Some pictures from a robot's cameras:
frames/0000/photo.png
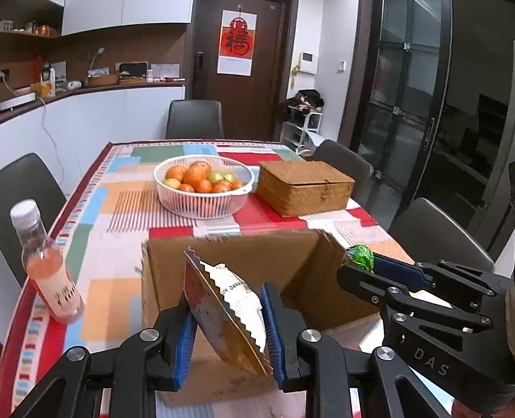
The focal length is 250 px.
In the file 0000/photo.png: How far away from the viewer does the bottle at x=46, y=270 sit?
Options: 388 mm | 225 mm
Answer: 225 mm
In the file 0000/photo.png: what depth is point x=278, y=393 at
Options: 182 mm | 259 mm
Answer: 259 mm
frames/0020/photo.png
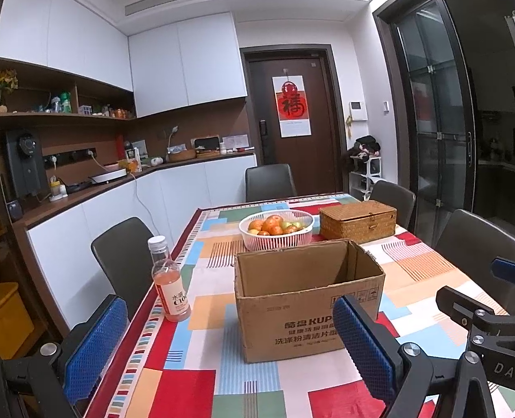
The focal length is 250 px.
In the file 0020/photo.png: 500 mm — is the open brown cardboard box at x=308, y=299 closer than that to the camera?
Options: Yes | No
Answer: Yes
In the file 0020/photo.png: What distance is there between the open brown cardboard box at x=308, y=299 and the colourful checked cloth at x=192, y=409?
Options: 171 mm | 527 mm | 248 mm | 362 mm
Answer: 248 mm
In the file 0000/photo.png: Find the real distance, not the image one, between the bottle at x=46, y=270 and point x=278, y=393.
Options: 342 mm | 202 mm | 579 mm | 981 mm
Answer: 342 mm
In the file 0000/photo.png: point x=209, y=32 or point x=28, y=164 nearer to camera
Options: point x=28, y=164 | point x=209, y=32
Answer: point x=28, y=164
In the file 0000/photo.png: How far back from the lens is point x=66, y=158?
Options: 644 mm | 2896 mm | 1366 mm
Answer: 1366 mm
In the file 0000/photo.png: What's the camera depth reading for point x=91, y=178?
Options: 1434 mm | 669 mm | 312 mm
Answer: 669 mm
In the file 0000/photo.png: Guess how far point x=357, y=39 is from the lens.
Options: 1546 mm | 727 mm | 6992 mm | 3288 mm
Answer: 1546 mm
